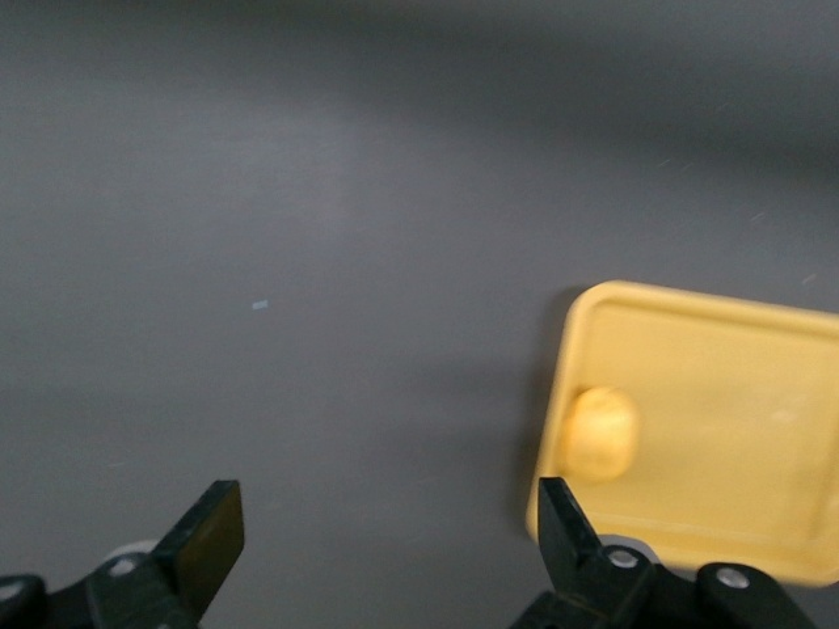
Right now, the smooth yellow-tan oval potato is 33.7 centimeters from the gripper tips.
